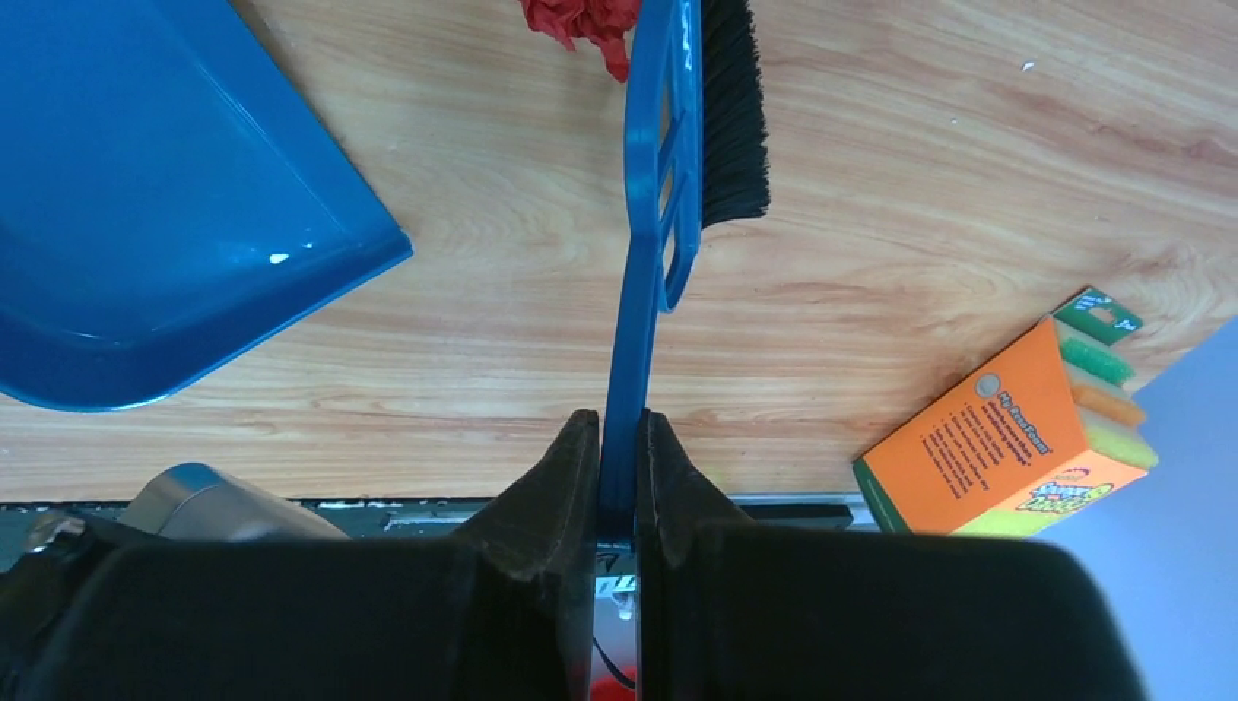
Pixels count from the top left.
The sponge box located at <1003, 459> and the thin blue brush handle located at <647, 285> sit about 27 centimetres from each other.
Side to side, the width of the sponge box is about 12 centimetres.
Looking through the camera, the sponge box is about 31 centimetres away.
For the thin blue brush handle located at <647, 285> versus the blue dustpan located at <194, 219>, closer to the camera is the thin blue brush handle.
